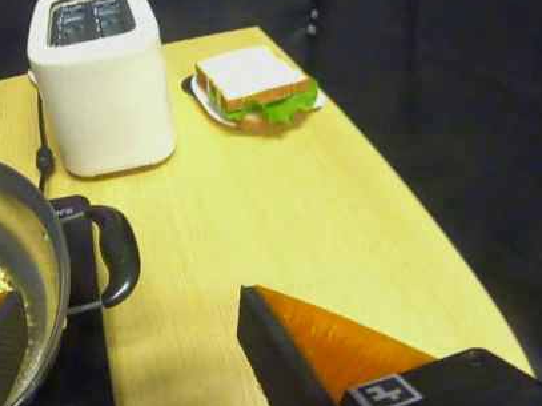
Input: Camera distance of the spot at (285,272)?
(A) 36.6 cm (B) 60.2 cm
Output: A
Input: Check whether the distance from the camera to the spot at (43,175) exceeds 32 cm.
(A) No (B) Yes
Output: B
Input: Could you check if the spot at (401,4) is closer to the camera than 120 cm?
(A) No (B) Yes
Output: B
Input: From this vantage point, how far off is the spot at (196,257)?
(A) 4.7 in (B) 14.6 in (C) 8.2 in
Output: B
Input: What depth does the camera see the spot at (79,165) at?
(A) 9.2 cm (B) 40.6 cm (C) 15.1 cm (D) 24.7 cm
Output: B
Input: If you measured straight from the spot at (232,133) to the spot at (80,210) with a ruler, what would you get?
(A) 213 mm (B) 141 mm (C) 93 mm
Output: A
